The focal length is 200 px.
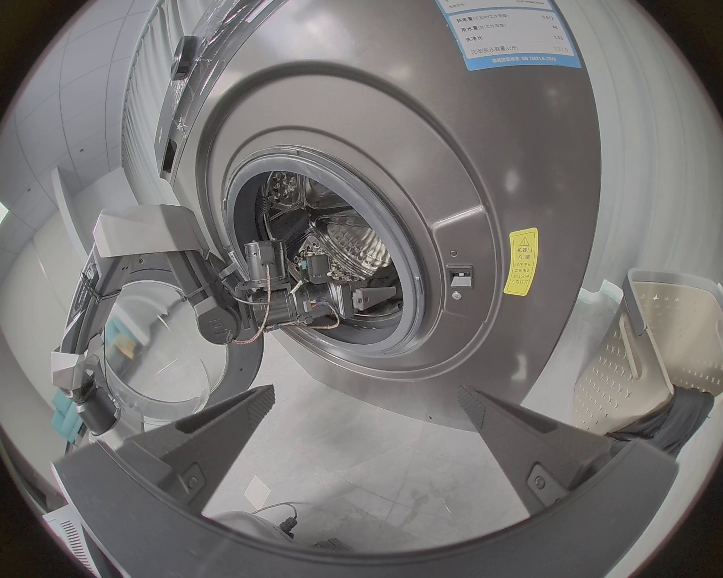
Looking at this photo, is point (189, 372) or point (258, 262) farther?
point (189, 372)

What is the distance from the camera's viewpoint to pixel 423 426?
0.435 meters

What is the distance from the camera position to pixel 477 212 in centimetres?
11.3

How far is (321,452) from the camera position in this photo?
456 mm

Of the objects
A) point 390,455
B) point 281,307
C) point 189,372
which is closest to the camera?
point 281,307

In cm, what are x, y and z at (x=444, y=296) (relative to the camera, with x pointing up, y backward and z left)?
(-0.7, -17.3, -7.7)

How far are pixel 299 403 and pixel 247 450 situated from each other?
0.887 ft

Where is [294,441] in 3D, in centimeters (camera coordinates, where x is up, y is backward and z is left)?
(-48.7, -50.2, 21.5)

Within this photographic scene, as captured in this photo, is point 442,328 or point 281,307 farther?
point 281,307

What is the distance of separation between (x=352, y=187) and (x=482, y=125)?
0.327 ft

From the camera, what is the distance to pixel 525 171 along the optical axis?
7.9 centimetres

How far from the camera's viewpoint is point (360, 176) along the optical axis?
138 millimetres

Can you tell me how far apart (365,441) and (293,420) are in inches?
10.54

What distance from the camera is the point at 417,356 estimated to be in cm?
25.8

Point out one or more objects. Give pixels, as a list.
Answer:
- basket [624,369]

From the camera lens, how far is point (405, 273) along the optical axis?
0.567 feet

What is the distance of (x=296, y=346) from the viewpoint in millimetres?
486

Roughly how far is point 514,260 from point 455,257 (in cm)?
4.4
